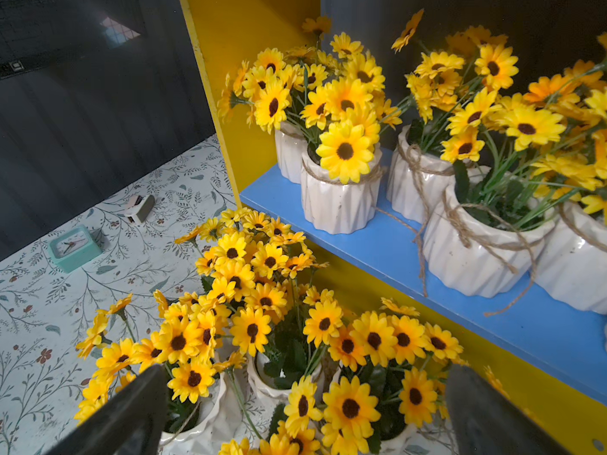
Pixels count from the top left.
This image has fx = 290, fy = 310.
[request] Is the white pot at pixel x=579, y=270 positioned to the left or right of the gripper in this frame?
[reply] Right.
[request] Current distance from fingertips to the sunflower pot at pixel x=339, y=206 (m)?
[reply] Around 0.22 meters.
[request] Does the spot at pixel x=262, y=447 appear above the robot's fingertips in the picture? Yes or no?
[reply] No.
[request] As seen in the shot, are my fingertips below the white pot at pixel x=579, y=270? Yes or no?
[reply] Yes.
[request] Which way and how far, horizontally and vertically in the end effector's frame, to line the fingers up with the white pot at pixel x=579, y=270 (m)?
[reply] 0.22 meters right, 0.06 meters down.
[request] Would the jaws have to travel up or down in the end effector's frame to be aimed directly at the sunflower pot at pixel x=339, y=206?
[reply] Down.
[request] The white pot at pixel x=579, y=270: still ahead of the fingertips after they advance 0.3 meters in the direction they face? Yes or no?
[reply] No.
